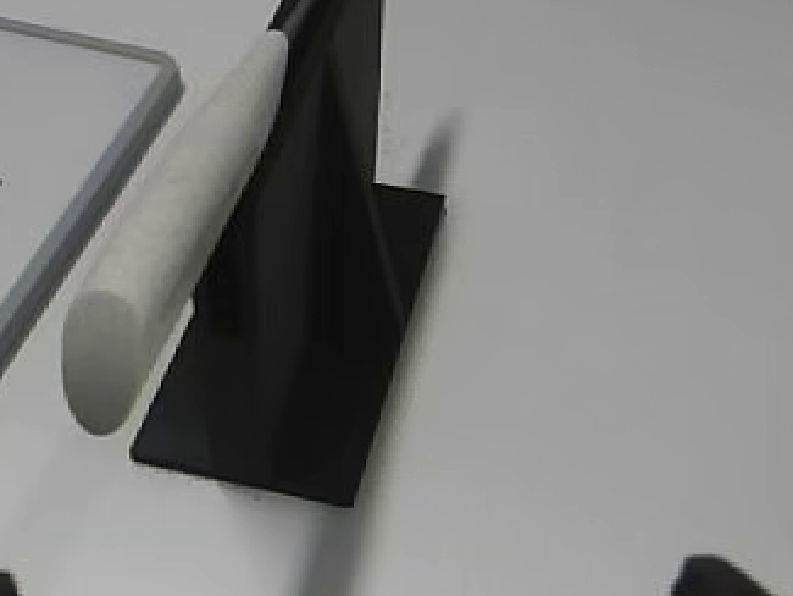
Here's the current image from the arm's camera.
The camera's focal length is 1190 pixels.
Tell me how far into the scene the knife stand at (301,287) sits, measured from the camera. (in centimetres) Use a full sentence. The knife stand at (301,287) sits 39.2 centimetres from the camera.
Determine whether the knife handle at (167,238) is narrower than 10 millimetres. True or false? False
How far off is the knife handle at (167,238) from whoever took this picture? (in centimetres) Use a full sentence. The knife handle at (167,238) is at a depth of 27.0 centimetres.
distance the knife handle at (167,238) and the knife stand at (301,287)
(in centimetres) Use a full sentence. The knife handle at (167,238) and the knife stand at (301,287) sit about 12.4 centimetres from each other.
